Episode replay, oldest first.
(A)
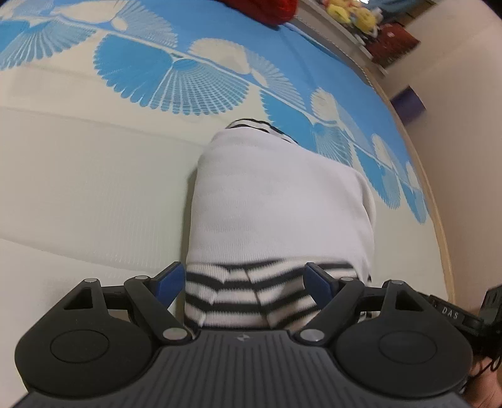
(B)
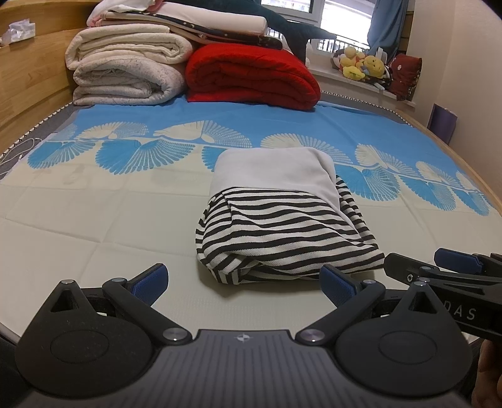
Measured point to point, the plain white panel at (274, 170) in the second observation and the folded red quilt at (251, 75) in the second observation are 65.5 cm apart.
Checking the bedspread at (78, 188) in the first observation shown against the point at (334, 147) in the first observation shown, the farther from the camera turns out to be the point at (334, 147) in the first observation shown.
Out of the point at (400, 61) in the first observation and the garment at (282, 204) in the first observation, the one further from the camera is the point at (400, 61) in the first observation.
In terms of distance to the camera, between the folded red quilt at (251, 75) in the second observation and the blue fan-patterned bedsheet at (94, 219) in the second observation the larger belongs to the folded red quilt.
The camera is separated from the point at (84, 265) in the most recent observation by 30.4 cm.
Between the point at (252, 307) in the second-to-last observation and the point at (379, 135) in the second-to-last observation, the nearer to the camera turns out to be the point at (252, 307) in the second-to-last observation.
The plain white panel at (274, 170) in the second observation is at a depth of 38.8 cm.
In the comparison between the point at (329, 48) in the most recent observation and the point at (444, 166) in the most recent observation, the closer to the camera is the point at (444, 166) in the most recent observation.
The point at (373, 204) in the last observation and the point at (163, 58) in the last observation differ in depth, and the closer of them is the point at (373, 204) in the last observation.
